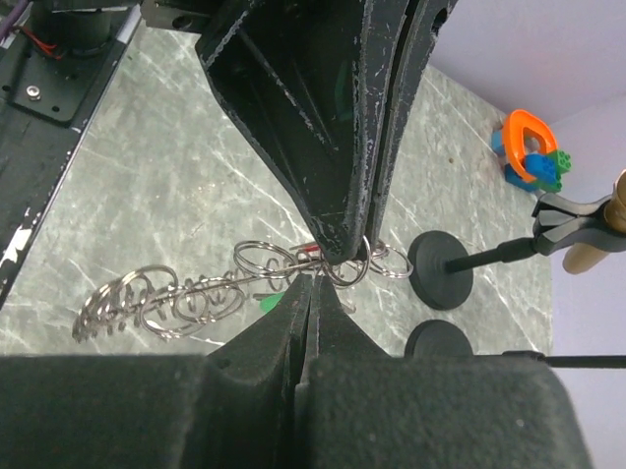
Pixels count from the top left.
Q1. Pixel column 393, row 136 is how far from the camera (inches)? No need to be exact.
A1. It's 5 in away.

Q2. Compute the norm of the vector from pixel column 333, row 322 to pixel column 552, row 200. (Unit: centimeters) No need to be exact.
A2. Looks like 37 cm.

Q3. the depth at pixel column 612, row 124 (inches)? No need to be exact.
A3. Its depth is about 28 in.

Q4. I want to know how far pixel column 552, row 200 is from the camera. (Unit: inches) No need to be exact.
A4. It's roughly 15 in from the lens.

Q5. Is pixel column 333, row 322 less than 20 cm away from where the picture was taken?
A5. yes

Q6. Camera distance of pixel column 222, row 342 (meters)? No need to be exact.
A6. Approximately 0.43 m.

